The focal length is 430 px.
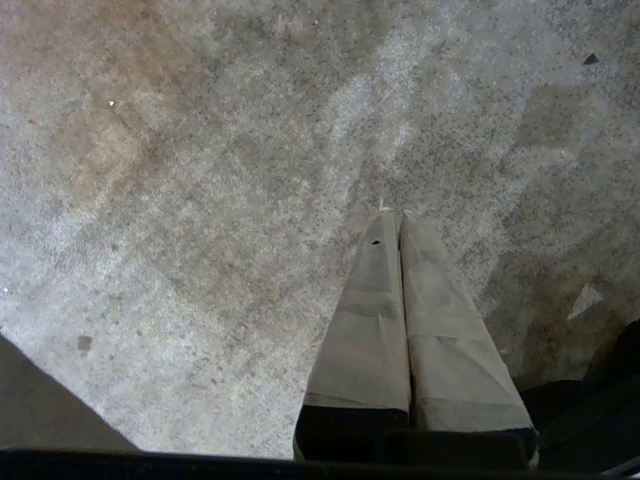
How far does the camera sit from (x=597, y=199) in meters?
0.456

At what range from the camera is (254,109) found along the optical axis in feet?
1.575

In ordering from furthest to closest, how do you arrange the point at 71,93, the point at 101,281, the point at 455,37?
the point at 101,281, the point at 71,93, the point at 455,37

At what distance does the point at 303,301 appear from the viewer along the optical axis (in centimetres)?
51.9

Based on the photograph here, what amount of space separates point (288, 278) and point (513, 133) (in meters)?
0.302

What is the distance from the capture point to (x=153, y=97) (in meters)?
0.490

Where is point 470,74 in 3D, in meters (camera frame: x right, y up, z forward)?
(0.159, 0.175, 0.446)

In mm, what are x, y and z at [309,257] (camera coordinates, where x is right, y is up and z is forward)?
(-12, -21, 507)

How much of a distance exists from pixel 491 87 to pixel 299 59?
0.207m

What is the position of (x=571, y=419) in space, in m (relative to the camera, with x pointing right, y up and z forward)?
(0.204, -0.146, 0.330)

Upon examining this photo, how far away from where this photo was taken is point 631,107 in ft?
1.421

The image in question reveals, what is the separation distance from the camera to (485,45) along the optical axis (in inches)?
17.27

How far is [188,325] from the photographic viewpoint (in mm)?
542

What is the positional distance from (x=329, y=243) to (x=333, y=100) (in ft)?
0.522

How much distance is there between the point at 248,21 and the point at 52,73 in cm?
22.6

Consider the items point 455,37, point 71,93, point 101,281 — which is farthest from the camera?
point 101,281

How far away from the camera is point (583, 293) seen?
48.0 cm

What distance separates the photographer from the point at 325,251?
504 millimetres

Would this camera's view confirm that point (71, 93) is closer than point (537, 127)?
No

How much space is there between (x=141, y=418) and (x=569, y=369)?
551 millimetres

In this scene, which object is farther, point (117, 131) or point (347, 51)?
point (117, 131)

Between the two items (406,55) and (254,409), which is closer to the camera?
(406,55)

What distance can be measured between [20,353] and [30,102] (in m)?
0.314
